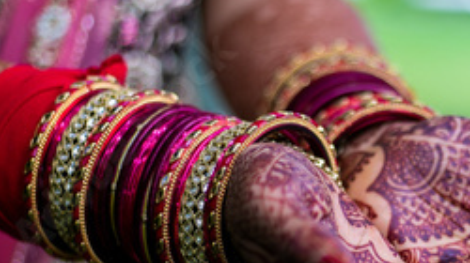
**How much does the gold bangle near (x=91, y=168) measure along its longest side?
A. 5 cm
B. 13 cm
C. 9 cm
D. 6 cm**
D.

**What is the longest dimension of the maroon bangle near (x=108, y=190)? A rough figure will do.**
6 cm

